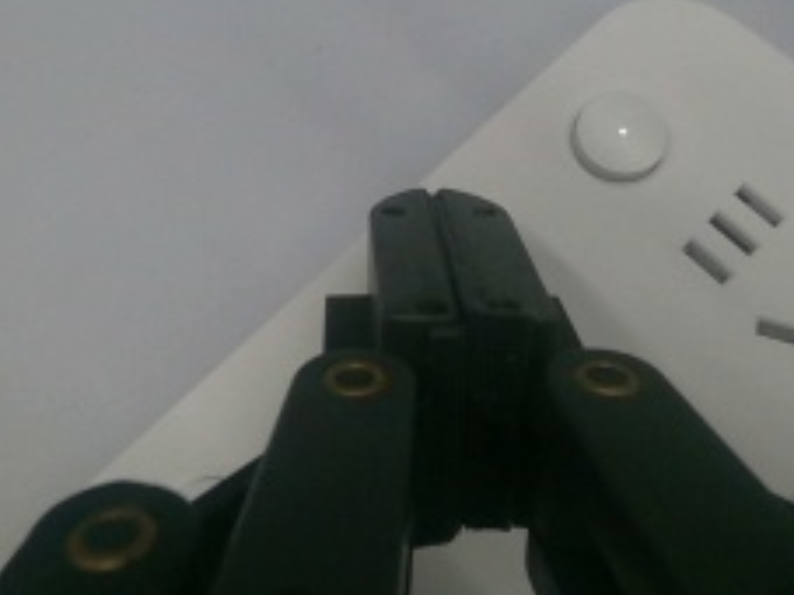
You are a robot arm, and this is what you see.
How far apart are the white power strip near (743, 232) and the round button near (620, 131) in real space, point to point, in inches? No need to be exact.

1 inch

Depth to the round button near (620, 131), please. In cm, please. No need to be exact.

12 centimeters

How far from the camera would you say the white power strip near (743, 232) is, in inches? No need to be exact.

4 inches

